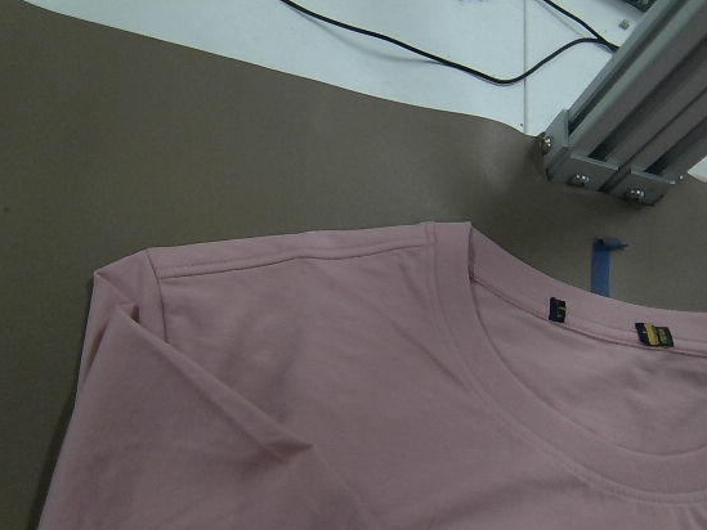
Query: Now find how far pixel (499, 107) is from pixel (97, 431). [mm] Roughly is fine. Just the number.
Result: 397
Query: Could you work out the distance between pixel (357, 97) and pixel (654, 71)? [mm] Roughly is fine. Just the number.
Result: 145
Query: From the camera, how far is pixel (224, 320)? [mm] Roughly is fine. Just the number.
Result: 254
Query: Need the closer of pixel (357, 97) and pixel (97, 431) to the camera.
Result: pixel (97, 431)
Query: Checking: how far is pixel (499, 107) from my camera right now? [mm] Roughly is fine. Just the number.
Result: 495
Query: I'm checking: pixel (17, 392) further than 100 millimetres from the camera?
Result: yes
